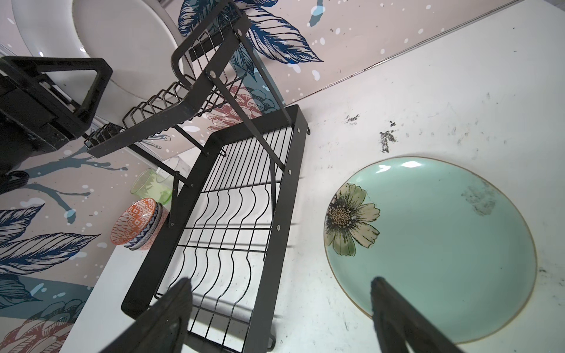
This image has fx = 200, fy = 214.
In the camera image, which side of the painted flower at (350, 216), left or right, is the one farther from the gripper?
right

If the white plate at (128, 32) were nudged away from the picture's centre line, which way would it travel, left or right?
left

